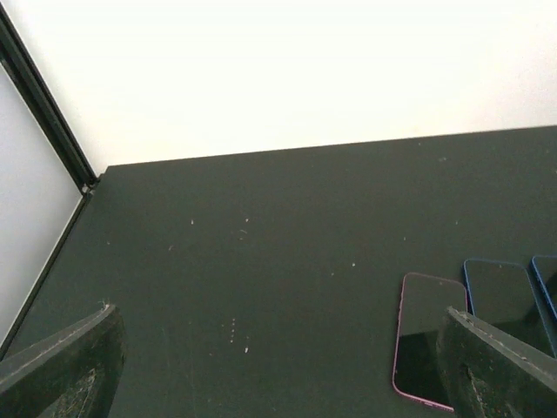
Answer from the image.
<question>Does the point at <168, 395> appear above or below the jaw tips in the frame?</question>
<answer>The point at <168, 395> appears below the jaw tips in the frame.</answer>
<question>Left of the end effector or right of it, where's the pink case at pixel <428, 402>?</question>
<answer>To grasp the pink case at pixel <428, 402>, the jaws have to slide right.</answer>
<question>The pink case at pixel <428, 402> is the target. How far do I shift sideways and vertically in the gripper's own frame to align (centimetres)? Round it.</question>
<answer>To center the pink case at pixel <428, 402> on the tool axis, the gripper moves 14 centimetres right and 23 centimetres down.</answer>
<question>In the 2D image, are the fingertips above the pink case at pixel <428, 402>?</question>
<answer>Yes.</answer>
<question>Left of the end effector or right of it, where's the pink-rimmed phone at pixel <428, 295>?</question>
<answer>To grasp the pink-rimmed phone at pixel <428, 295>, the jaws have to slide right.</answer>
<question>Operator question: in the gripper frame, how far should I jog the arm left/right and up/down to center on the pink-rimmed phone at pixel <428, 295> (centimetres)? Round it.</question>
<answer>To line the gripper up with the pink-rimmed phone at pixel <428, 295> in its own frame, it should move 17 centimetres right and 19 centimetres down.</answer>
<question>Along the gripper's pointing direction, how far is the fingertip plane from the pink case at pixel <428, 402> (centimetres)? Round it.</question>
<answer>Only counting the approach direction, the pink case at pixel <428, 402> is forward of the fingertip plane by 14 centimetres.</answer>
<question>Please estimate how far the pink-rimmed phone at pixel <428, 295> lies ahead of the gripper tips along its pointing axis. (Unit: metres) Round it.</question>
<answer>Depth-wise, along the approach, the pink-rimmed phone at pixel <428, 295> lies in front of the fingers by 0.25 metres.</answer>
